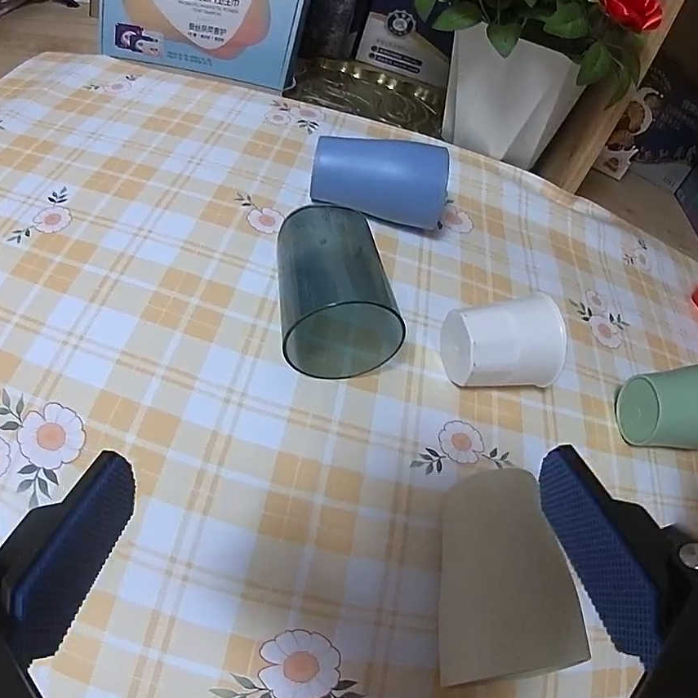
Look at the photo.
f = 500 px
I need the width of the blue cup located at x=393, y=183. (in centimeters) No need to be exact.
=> Around 6 cm.
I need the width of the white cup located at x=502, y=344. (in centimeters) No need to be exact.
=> Around 5 cm.
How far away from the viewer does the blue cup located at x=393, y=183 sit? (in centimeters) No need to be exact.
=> Around 38 cm.
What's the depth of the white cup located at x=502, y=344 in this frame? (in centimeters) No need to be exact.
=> Around 30 cm.
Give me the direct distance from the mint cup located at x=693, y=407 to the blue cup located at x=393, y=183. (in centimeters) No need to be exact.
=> Around 29 cm.
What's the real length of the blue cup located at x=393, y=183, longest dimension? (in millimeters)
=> Around 107 mm.
